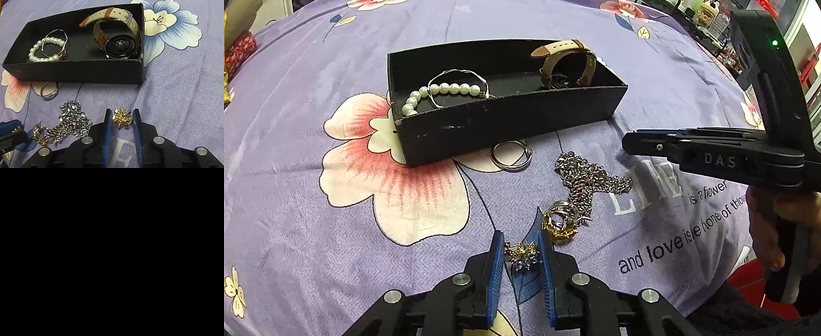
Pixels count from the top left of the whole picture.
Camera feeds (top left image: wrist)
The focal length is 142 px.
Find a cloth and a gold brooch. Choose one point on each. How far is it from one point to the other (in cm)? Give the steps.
Cloth: at (214, 88), depth ≈ 12.7 cm
Gold brooch: at (121, 118), depth ≈ 13.0 cm
Difference in the image plane ≈ 10.2 cm
Depth difference = 13.0 - 12.7 = 0.3 cm
Straight-line distance = √(difference in the image plane² + depth difference²) = √(10.2² + 0.3²) = 10.2 cm
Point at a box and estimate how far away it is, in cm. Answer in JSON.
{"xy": [80, 72], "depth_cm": 14.8}
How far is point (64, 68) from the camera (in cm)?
14.3
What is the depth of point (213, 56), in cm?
14.6
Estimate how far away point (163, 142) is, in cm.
7.6
